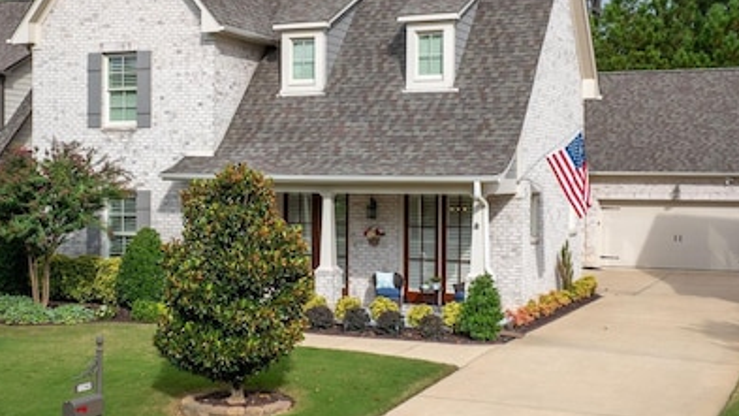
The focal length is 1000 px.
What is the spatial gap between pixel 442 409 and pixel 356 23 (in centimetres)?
1141

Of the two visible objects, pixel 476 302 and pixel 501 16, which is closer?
pixel 476 302

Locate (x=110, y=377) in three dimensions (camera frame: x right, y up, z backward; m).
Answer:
(-3.62, -2.36, -13.91)

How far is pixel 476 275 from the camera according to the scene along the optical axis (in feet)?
57.8

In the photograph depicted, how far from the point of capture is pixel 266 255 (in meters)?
11.4

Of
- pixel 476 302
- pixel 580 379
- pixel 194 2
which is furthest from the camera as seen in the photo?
pixel 194 2

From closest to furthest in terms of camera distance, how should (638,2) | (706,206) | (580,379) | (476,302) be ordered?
(580,379)
(476,302)
(706,206)
(638,2)

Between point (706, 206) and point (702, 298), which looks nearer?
point (702, 298)

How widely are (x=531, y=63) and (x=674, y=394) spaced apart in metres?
8.07

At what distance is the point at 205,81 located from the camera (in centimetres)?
2029

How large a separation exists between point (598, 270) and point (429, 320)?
522 inches

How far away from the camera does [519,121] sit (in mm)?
18029

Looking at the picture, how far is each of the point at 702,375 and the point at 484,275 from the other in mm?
4332

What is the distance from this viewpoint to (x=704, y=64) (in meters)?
37.9

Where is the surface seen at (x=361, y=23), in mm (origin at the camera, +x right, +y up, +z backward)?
(-163, 3985, -21522)

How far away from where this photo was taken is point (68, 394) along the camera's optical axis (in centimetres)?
1312

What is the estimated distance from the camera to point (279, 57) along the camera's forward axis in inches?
852

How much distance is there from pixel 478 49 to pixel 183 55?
19.8 feet

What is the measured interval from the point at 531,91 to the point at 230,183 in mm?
8711

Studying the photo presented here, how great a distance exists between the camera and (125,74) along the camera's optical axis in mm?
21181

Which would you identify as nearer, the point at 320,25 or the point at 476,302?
the point at 476,302

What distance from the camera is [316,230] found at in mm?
20329

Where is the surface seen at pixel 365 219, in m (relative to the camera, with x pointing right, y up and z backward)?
(-0.08, -0.22, -19.86)
